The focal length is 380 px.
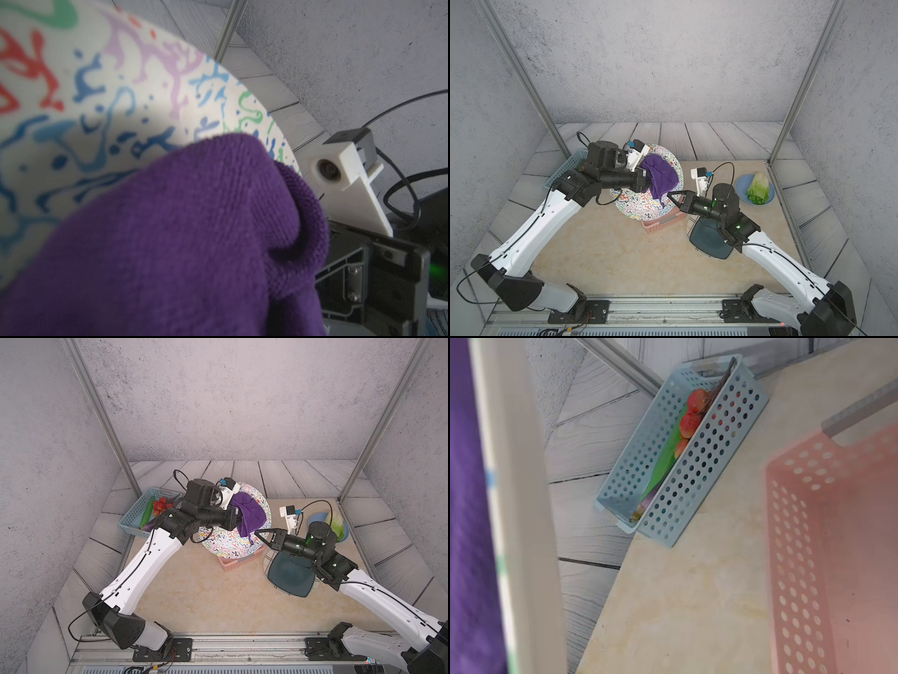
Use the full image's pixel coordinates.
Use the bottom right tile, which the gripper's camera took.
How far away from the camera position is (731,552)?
54.4 cm

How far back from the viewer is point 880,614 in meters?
0.396

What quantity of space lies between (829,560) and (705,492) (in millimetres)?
219

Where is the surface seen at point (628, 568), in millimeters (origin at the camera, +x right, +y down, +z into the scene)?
(-85, 107, 686)

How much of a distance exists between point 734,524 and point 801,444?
152 millimetres

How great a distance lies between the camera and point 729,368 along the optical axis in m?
0.604

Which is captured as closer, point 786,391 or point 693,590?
point 693,590

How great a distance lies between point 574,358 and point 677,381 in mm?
193

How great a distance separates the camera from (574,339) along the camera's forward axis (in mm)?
689

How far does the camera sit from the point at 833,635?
41.0 cm

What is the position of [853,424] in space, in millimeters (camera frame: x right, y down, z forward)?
(152, -68, 424)

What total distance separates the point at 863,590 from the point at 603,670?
1.246 ft

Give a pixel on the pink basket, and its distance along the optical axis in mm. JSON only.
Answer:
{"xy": [795, 585], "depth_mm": 401}

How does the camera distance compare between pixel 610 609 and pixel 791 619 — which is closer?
pixel 791 619

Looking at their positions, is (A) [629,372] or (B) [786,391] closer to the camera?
(B) [786,391]

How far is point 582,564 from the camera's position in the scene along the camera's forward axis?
2.331 ft

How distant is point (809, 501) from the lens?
48.3 cm

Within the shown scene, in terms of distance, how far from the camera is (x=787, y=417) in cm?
59.5

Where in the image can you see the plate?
(511, 527)
